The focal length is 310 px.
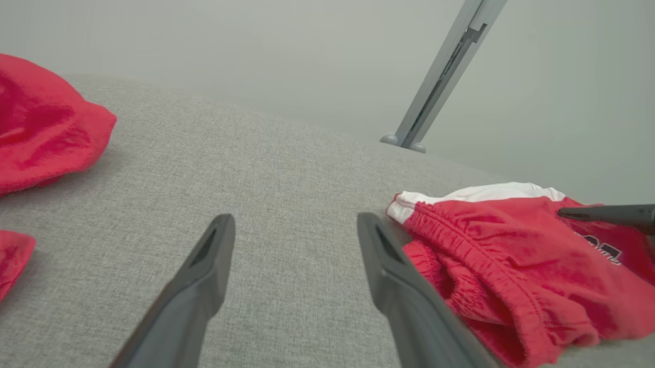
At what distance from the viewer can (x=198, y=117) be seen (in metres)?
0.308

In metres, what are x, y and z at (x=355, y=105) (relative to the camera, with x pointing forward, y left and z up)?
(0.686, -0.059, 0.171)

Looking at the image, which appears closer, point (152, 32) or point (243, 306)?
point (243, 306)

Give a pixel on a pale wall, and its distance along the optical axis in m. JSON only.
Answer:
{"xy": [215, 22], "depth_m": 0.576}

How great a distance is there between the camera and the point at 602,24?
0.597m

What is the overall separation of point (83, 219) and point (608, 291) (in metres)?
0.321

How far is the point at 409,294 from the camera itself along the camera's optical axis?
0.239ft

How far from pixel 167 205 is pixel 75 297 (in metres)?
0.076

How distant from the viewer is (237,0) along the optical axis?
55.6 centimetres

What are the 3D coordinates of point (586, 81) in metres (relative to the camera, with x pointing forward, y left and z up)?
(0.663, -0.532, 0.211)

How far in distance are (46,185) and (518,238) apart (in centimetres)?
30.2

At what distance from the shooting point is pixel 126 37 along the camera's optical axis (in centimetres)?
58.1

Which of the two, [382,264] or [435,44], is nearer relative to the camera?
[382,264]

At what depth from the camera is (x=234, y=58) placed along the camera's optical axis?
0.616 metres

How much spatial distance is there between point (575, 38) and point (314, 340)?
2.467 ft

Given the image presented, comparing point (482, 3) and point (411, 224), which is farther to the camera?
point (482, 3)

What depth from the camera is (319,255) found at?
20.3cm

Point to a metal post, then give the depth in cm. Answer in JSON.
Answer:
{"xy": [448, 68], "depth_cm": 65.5}

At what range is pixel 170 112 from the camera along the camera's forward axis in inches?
11.86
